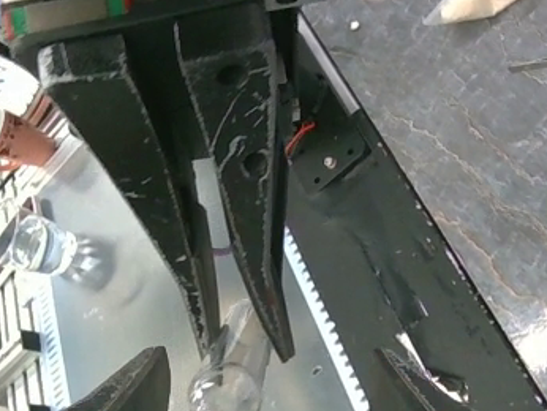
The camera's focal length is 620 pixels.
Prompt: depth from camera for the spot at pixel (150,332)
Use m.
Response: 0.658 metres.

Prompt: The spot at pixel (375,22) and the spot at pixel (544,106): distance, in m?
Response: 0.200 metres.

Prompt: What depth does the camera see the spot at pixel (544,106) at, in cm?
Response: 46.5 centimetres.

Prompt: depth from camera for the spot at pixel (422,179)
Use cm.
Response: 51.0 centimetres.

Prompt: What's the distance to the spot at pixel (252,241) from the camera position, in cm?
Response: 19.1 centimetres.

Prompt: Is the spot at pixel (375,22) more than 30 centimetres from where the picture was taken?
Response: Yes.

